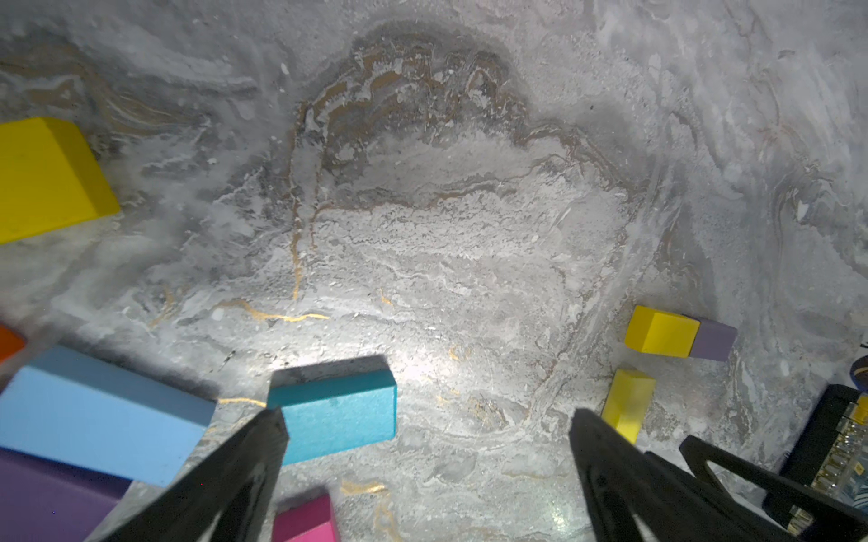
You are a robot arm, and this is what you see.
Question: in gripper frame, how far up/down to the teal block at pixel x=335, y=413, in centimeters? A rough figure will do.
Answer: You'd move 4 centimeters down.

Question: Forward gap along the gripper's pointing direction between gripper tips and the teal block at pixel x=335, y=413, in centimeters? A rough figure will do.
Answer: 3 centimeters in the pointing direction.

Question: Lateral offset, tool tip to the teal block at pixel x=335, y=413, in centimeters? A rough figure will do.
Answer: Something like 4 centimeters to the left.

